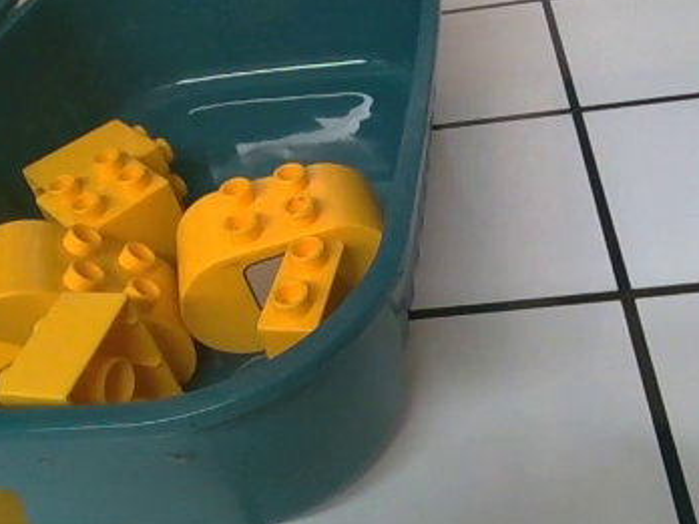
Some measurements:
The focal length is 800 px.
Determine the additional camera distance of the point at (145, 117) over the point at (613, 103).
5.4 cm
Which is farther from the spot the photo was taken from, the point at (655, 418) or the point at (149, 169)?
The point at (149, 169)
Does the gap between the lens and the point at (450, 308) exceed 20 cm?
Yes
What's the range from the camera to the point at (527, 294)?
23.7 cm
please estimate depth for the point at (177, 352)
22.4 cm
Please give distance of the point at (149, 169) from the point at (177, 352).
6.2 cm
